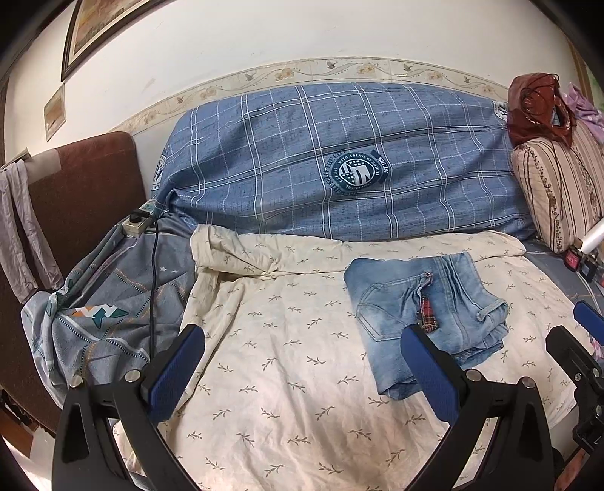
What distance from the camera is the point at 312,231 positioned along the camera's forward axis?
0.547m

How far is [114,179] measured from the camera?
651 millimetres

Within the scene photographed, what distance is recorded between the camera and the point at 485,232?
1.537 ft

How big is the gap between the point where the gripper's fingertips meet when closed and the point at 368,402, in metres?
0.193

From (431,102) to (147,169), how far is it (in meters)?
1.116

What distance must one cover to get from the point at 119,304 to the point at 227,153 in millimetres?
431

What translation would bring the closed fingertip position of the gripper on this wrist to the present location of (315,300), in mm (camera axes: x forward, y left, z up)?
(283, -26, -38)

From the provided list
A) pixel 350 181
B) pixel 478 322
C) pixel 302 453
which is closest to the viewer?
pixel 302 453

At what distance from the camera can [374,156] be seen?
51.3 cm

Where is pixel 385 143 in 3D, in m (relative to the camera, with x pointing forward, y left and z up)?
(0.506, -0.215, 0.296)

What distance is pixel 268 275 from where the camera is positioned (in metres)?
0.501

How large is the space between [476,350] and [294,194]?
45.7 cm

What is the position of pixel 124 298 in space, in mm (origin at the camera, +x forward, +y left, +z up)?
(321, 314, -68)

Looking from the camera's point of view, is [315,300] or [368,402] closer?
[368,402]

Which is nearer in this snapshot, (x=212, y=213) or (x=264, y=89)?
(x=212, y=213)

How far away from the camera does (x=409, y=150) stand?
501 mm

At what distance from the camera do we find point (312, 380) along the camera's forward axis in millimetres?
276

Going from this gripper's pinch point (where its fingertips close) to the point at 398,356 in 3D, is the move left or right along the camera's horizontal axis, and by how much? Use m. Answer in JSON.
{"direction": "right", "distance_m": 0.112}

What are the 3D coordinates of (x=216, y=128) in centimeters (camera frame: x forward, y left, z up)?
(51.3, 22.2, 34.6)

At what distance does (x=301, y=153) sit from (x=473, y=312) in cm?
49.4

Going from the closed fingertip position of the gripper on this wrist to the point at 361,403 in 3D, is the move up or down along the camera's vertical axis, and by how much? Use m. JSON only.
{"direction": "down", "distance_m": 0.140}

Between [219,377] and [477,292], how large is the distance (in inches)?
15.80

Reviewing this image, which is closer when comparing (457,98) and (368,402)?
(368,402)

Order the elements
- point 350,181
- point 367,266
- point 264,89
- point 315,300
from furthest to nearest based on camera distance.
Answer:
point 264,89
point 350,181
point 315,300
point 367,266

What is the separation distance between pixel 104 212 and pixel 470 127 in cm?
124.2

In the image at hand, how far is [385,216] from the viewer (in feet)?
1.692

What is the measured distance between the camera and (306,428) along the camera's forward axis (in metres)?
0.218
